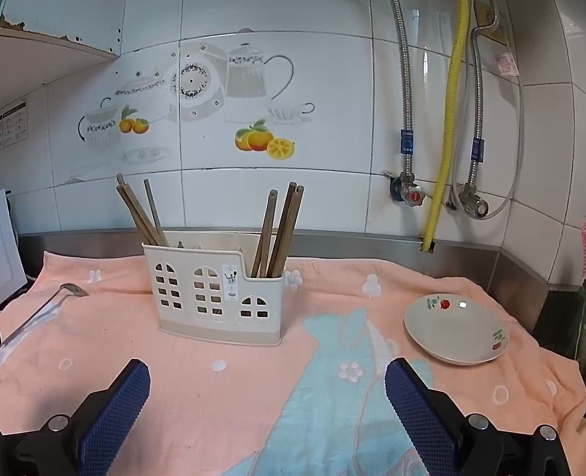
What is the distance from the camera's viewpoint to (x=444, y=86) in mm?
427

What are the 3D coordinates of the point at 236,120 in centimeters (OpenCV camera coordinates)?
(-9.0, -20.1, 46.2)

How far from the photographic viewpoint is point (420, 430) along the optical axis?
2.79 inches

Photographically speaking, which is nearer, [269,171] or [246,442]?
[246,442]

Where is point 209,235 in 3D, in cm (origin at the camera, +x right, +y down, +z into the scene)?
(-11.8, -0.4, 40.7)

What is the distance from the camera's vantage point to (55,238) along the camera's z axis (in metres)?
0.505

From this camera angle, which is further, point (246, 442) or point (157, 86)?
point (157, 86)

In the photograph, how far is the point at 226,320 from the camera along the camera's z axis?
0.378 metres

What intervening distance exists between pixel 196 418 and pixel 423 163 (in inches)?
20.47

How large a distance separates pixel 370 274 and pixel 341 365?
0.197 metres

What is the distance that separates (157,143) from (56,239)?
1.097 feet

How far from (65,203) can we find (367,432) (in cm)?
69.5

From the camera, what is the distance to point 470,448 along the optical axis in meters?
0.051

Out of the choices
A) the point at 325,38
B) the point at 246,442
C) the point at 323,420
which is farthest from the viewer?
the point at 325,38

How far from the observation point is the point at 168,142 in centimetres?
47.1

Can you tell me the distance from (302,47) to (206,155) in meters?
0.252

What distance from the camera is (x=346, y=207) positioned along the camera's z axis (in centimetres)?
51.1

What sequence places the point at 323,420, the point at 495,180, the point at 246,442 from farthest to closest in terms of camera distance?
the point at 495,180, the point at 323,420, the point at 246,442

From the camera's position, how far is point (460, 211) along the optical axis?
50.4 centimetres

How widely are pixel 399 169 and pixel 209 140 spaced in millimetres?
331

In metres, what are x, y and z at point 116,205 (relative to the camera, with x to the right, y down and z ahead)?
(-0.347, -0.076, 0.507)

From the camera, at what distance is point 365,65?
1.401 feet

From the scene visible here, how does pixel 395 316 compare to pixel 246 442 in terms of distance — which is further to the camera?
pixel 395 316
